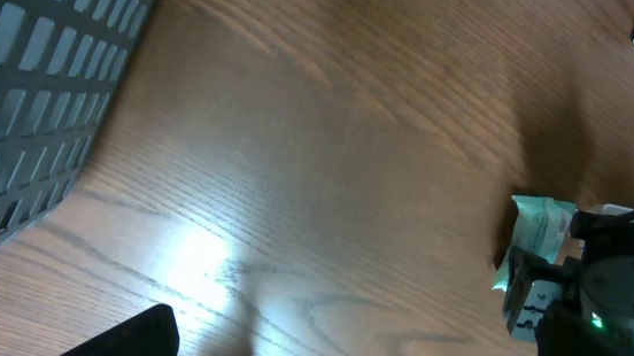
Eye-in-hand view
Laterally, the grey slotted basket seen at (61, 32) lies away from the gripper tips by 15 cm to the left.
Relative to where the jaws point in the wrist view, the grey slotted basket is 6 cm up.
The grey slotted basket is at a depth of 19 cm.
